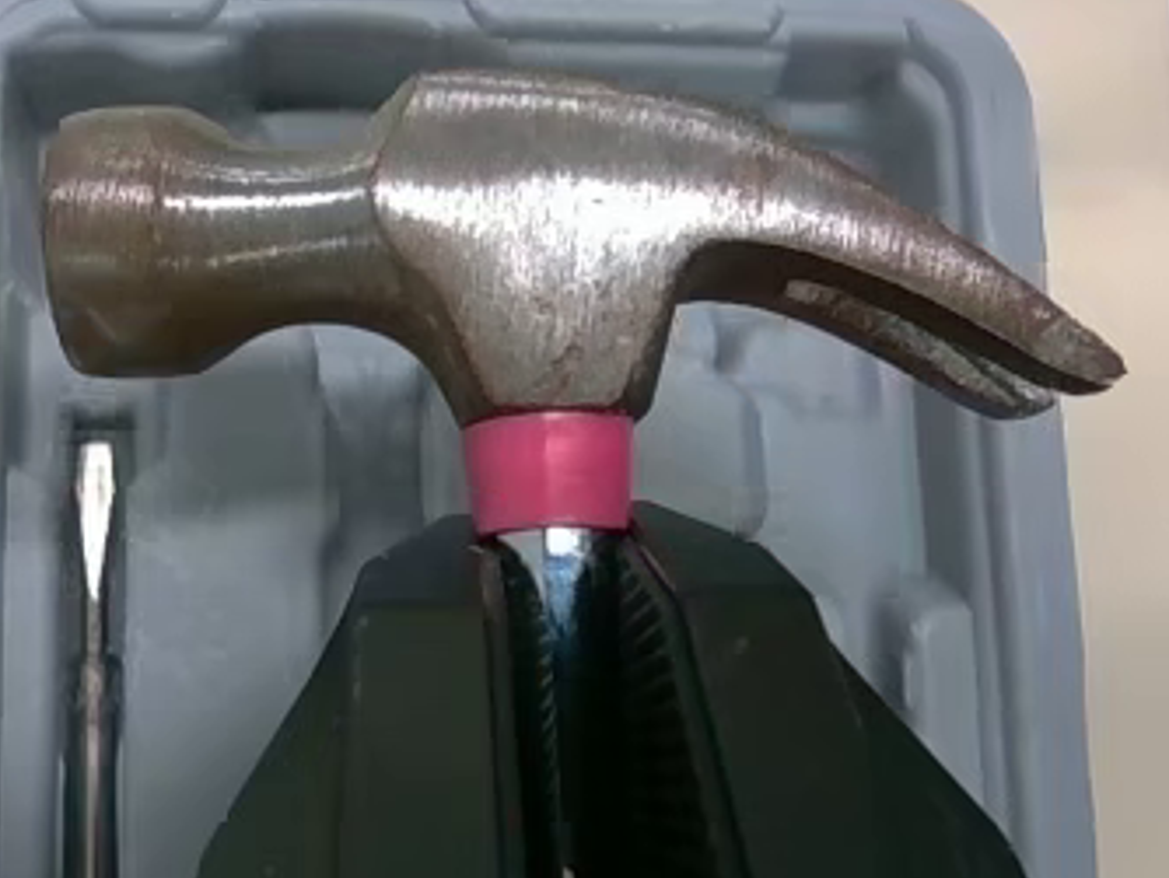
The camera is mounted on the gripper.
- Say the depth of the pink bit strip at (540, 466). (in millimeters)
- That's 94 millimeters.
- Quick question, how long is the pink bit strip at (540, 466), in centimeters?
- 1.1 centimeters.
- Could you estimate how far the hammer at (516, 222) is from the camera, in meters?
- Its depth is about 0.095 meters.
